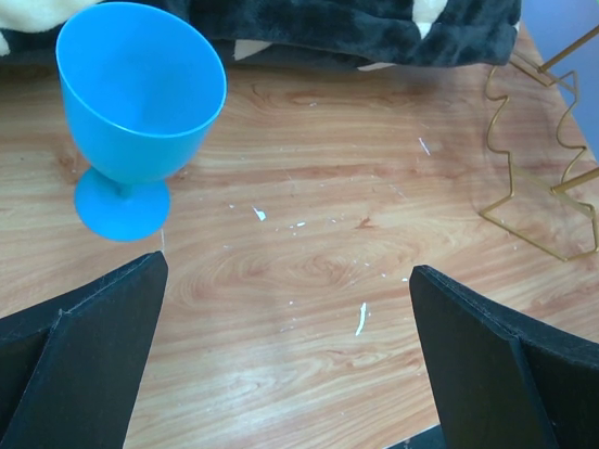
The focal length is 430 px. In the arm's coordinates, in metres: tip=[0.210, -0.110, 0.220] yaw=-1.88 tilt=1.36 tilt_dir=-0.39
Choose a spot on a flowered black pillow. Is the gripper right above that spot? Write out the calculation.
Flowered black pillow: pixel (372, 11)
Going straight down, the gripper lands at: (181, 354)
Gap right in the image ≈ 0.099 m
Gap up in the image ≈ 0.273 m
Image right, in the arm's axes = (cos(yaw), sin(yaw)) = (cos(-1.88), sin(-1.88)) = (-0.304, -0.953)
Image up, in the arm's axes = (-sin(yaw), cos(yaw)) = (0.953, -0.304)
Move = gap right · image right + gap up · image up = 0.099 · (-0.304, -0.953) + 0.273 · (0.953, -0.304) = (0.230, -0.177) m
Goal = tip + move = (0.210, -0.110) + (0.230, -0.177) = (0.440, -0.287) m
Length of the move = √(0.230² + (-0.177)²) = 0.290 m
Lined up (within 0.02 m)? 0.290 ≥ 0.02, so no
